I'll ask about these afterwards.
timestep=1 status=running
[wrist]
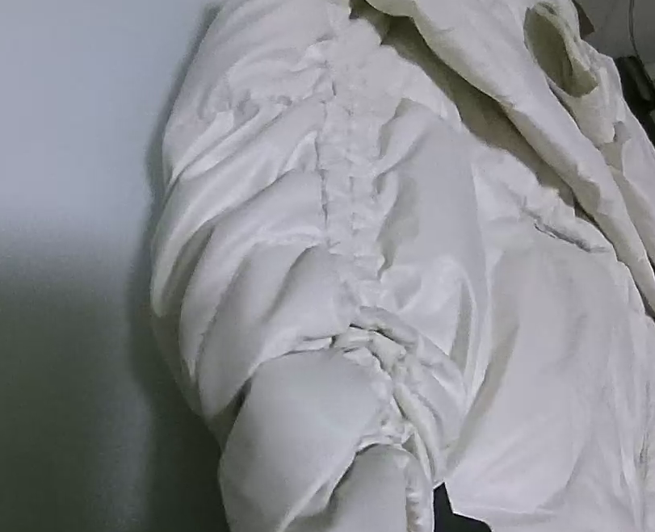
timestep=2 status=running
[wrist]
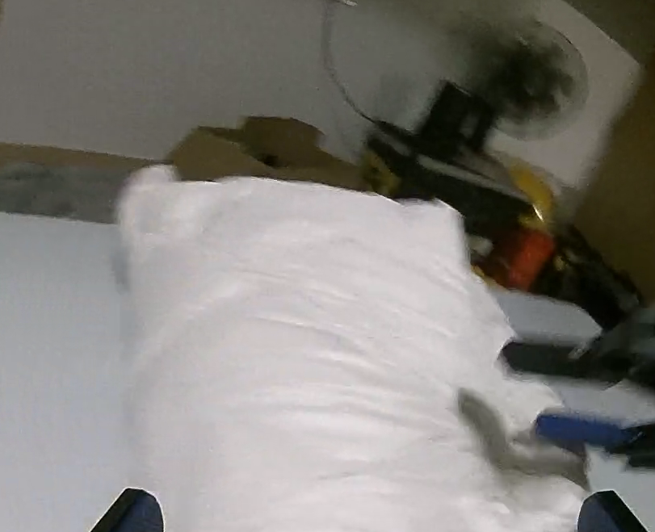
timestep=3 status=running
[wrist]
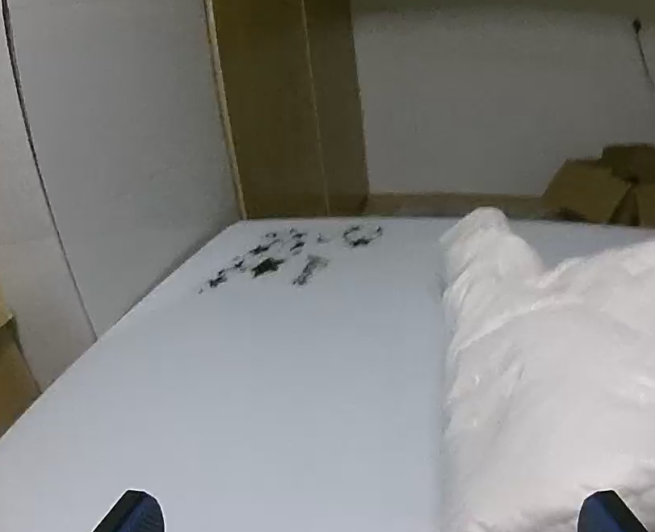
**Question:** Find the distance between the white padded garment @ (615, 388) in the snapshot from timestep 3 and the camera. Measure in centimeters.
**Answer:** 26.3 centimeters

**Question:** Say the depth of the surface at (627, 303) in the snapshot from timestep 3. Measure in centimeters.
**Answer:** 34.1 centimeters

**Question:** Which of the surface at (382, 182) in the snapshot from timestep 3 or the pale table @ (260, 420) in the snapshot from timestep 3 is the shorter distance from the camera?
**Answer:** the pale table @ (260, 420) in the snapshot from timestep 3

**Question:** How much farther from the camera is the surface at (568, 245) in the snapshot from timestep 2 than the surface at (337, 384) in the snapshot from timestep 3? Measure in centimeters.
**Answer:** 143.8 centimeters

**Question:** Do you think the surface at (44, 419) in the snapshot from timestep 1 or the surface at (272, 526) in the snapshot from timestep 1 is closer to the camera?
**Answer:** the surface at (272, 526) in the snapshot from timestep 1

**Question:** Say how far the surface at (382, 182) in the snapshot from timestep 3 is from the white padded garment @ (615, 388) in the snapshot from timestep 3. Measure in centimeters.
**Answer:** 188.3 centimeters

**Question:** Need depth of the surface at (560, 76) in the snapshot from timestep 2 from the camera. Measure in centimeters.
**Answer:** 149.4 centimeters

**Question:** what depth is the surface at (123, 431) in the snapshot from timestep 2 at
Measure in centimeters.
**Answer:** 27.8 centimeters

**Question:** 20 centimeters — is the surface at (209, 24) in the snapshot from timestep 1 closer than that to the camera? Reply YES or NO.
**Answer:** YES

